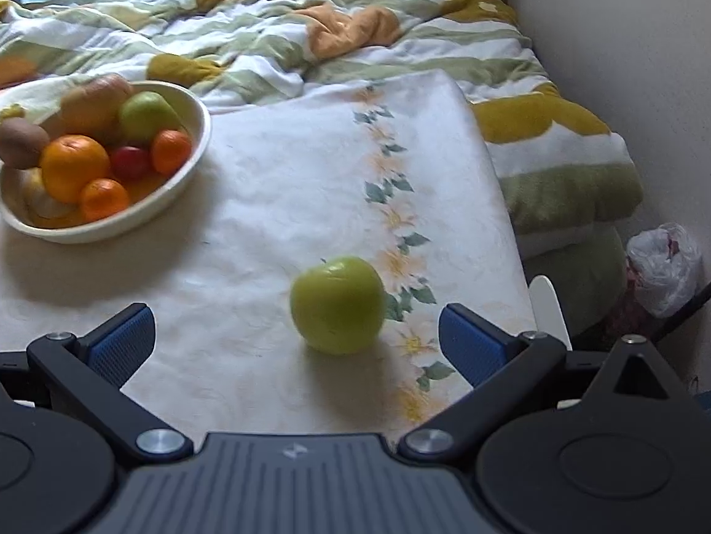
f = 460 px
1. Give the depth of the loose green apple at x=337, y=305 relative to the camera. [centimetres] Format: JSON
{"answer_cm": 22.3}
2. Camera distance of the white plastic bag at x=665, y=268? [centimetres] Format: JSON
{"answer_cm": 52.3}
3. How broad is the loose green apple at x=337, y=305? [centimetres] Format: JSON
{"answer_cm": 5.0}
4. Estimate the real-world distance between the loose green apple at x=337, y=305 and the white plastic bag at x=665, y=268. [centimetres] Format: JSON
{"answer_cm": 62.7}
